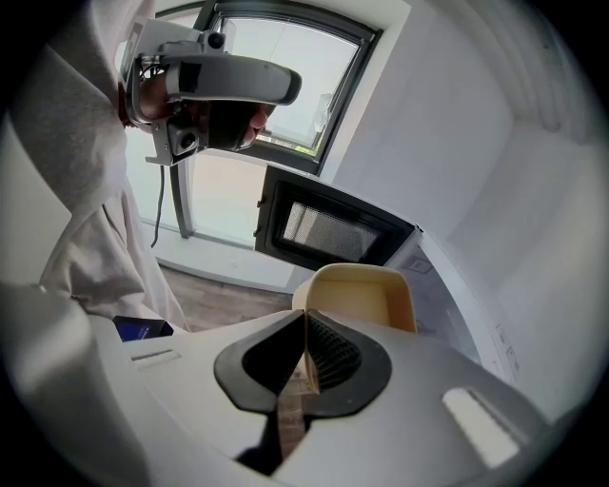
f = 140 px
further back: the microwave at (329,230) or the spot at pixel (359,119): The spot at pixel (359,119)
the spot at pixel (359,119)–the microwave at (329,230) distance: 434 mm
viewer distance to the spot at pixel (174,203): 766 mm
